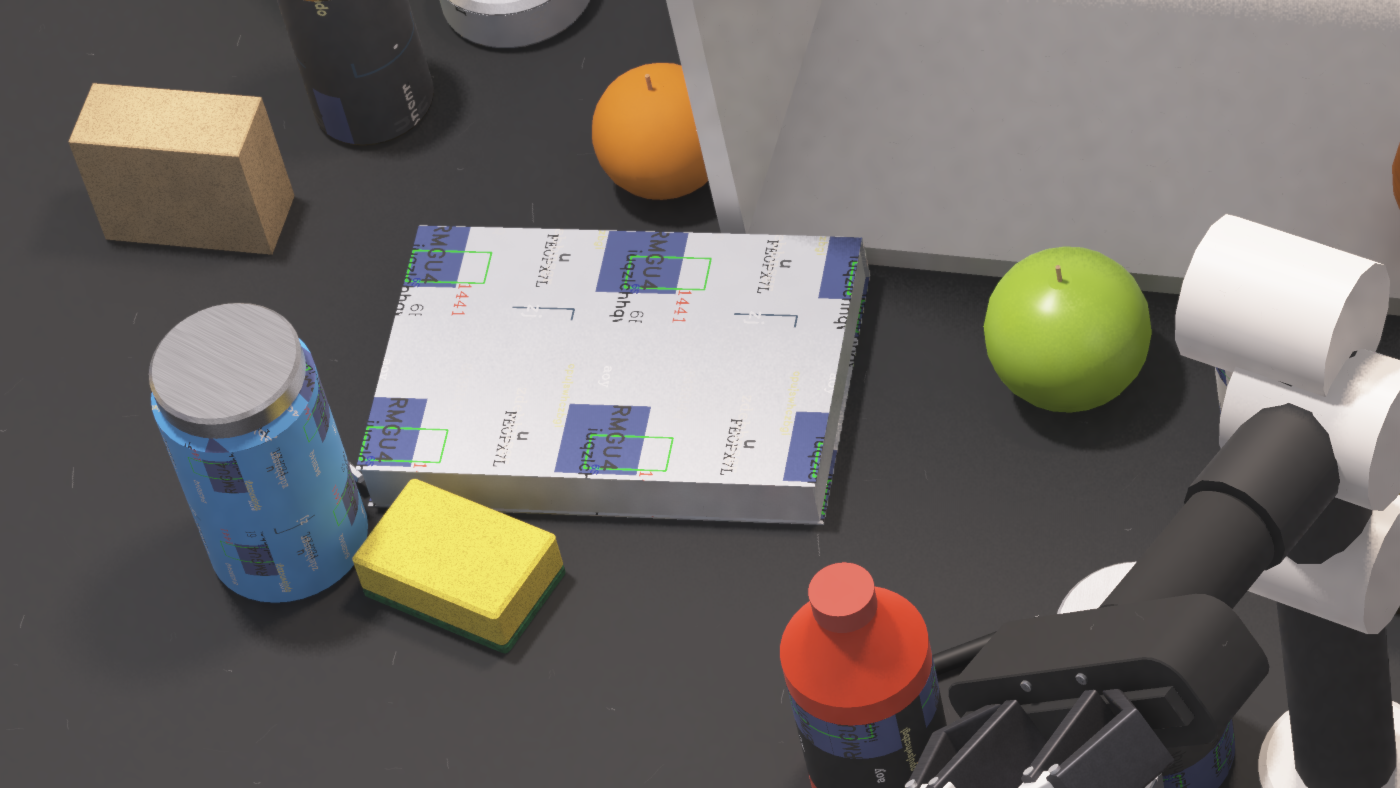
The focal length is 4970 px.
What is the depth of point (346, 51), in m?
2.597
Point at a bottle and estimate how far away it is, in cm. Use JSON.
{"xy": [860, 681], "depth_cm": 225.4}
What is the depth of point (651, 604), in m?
2.438
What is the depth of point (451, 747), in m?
2.403
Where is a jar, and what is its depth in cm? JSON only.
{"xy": [257, 452], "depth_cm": 237.7}
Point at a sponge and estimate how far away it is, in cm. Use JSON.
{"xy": [459, 565], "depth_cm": 243.1}
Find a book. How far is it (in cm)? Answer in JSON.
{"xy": [620, 372], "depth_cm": 249.2}
